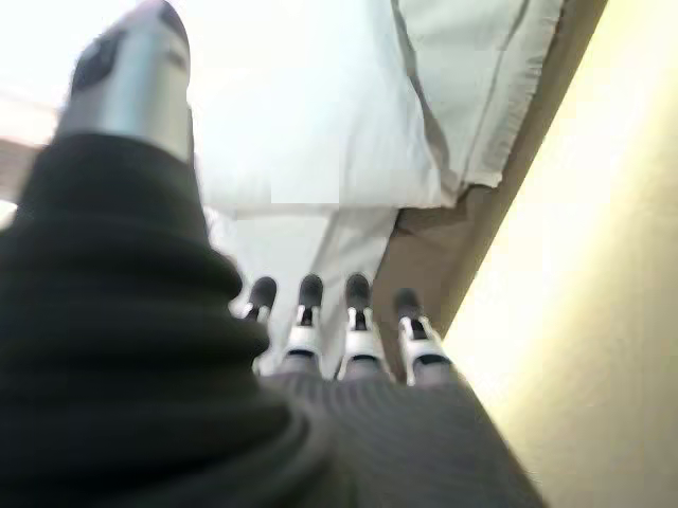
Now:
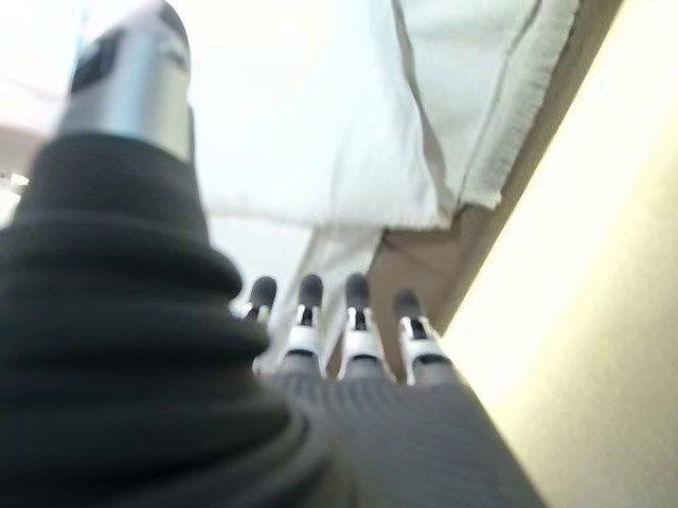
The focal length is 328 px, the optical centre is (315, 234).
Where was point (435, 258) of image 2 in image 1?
[445, 239]
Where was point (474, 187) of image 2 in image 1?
[476, 169]
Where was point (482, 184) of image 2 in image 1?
[484, 166]
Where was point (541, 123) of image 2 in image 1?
[538, 109]
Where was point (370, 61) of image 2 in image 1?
[376, 64]
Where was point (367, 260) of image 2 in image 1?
[382, 246]
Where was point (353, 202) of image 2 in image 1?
[364, 187]
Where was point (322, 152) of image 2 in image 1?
[337, 145]
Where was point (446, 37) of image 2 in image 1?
[444, 39]
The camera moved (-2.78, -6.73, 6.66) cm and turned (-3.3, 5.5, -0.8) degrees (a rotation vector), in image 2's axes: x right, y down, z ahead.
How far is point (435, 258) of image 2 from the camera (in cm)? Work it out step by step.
Match in image 1: (445, 239)
Lens distortion: small
Without the rotation = (445, 239) rotated by (3.3, -5.5, 0.8) degrees = (410, 222)
Disparity in y = 222 − 258 = -36 px
Pixels from centre = 222 − 234 = -12 px
Depth = (focal length × move down − pixels from centre × move ahead) ÷ disparity = (328 × (-6.73) − (-12) × 6.66) ÷ (-36) = (-2207.44 − (-79.92)) ÷ (-36) = -2127.52 ÷ (-36) = 59.1 cm
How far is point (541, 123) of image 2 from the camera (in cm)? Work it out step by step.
Match in image 1: (538, 109)
Lens distortion: too large to triangulate
Depth ≈ 51.7 cm
